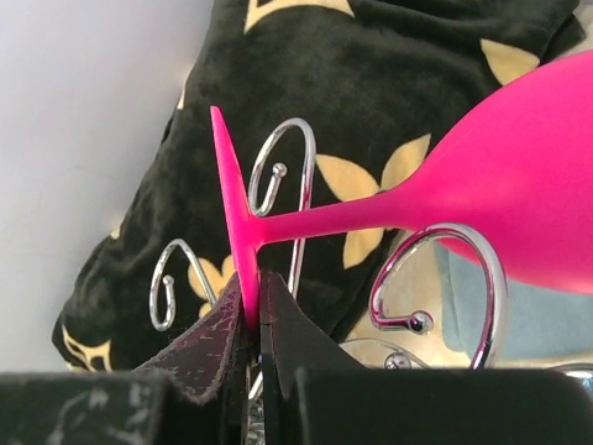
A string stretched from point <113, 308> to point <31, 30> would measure 0.345 metres.
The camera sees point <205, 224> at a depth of 0.524 metres.
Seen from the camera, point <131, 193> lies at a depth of 0.682 metres.
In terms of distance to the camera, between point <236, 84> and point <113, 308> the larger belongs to point <113, 308>.
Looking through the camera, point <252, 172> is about 0.496 metres away.
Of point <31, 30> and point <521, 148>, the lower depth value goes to point <521, 148>.
